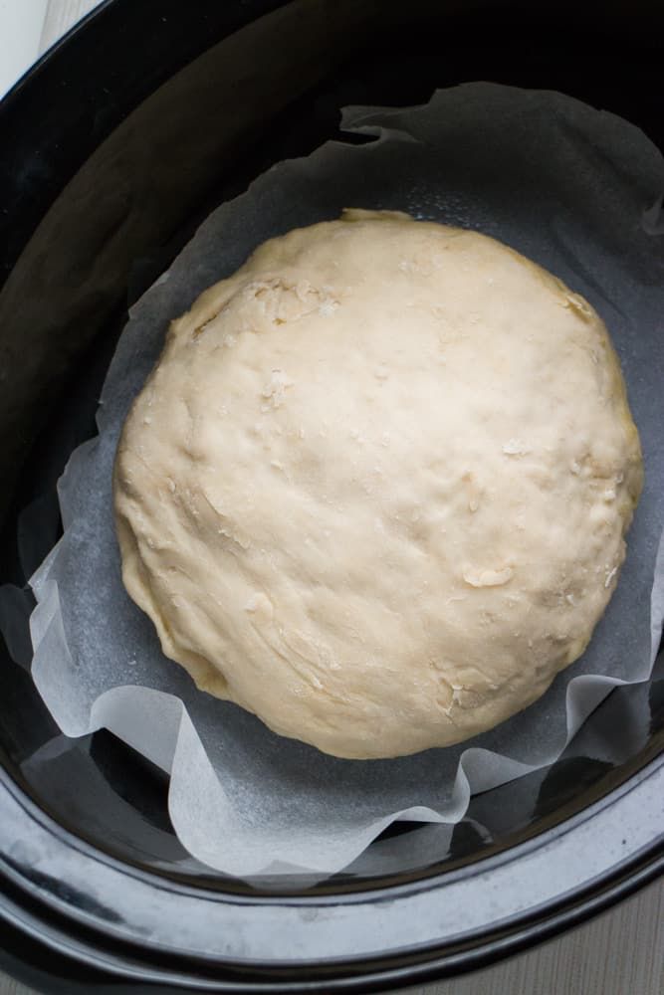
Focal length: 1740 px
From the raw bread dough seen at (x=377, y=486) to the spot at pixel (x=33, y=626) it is 13.8 centimetres.
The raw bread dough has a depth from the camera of 60.6 centimetres.
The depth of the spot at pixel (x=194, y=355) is 64.0 centimetres.
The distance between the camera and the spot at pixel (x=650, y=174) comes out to 66.0 centimetres.
